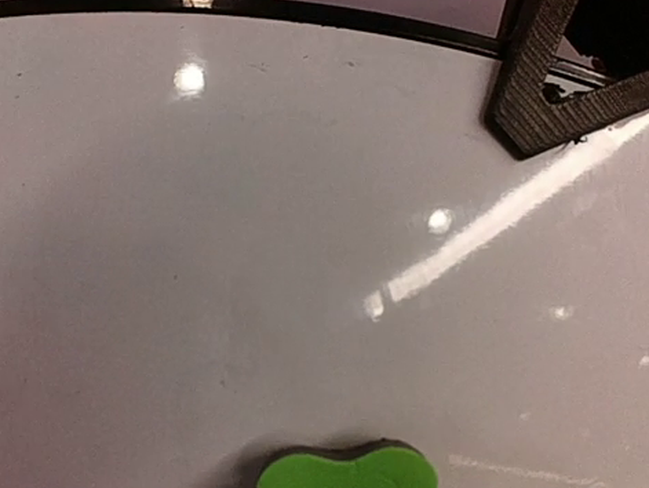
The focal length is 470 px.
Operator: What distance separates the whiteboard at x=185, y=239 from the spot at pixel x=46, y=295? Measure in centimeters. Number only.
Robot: 3.5
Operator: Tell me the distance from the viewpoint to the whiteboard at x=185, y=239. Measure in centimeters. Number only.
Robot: 9.7
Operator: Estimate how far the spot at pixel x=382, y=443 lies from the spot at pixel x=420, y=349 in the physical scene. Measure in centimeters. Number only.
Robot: 2.2
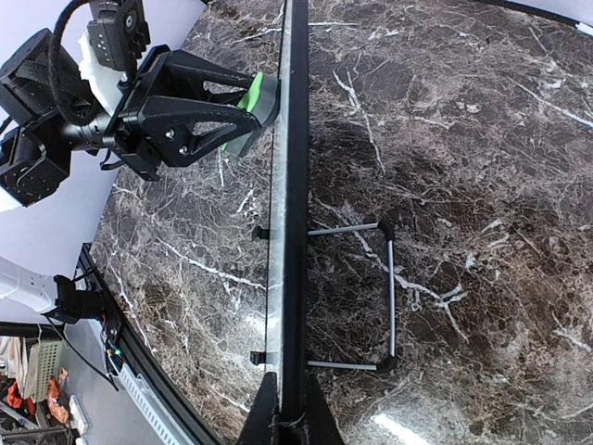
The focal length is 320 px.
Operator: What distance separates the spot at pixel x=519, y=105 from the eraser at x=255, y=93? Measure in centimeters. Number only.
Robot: 27.6
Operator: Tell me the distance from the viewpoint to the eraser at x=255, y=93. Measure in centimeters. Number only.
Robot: 20.0
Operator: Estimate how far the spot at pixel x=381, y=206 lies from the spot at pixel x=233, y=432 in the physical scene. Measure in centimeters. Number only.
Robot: 35.5
